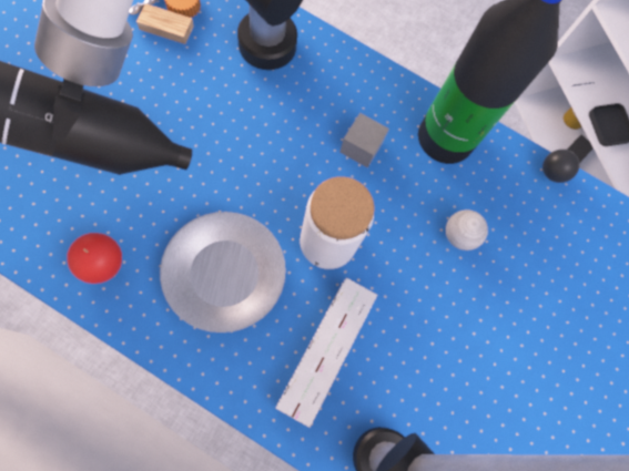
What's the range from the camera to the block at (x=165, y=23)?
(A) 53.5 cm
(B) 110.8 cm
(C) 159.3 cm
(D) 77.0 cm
D
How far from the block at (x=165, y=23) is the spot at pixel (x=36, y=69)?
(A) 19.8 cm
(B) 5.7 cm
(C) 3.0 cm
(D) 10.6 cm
A
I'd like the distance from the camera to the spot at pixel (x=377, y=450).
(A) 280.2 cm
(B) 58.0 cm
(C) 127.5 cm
B
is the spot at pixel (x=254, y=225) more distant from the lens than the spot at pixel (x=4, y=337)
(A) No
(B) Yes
A
